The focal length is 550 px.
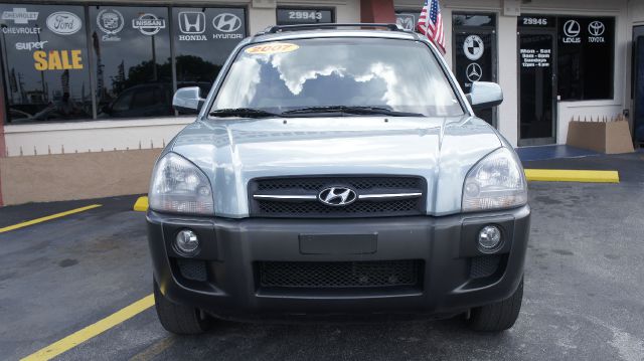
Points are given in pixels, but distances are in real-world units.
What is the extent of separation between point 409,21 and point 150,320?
872cm

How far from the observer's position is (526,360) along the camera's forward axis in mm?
2762

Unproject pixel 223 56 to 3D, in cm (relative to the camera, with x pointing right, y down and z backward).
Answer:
(-169, -213, -955)

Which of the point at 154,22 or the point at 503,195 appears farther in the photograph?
the point at 154,22

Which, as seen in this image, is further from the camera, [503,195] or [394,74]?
[394,74]

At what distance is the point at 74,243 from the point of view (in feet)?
17.9

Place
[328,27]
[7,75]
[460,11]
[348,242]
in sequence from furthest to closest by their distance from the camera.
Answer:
[460,11], [7,75], [328,27], [348,242]

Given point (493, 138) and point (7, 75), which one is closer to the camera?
point (493, 138)

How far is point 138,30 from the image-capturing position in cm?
904

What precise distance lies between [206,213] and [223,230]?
0.45 feet

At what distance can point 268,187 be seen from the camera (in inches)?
95.2

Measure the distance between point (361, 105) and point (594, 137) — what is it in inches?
366

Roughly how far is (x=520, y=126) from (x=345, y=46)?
8891mm

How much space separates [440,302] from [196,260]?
42.5 inches

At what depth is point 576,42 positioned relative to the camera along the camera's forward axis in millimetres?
11938

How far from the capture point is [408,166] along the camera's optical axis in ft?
7.94

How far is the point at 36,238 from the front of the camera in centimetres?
576

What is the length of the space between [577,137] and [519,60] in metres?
1.99

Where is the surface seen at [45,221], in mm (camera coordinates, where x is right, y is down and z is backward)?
(-3302, 493, -6633)

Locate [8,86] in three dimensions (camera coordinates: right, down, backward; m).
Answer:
(-4.76, -1.42, -8.43)

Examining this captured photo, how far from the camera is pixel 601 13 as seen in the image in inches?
468

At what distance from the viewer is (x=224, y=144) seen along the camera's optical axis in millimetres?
2643

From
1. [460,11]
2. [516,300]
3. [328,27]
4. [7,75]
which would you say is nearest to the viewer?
[516,300]
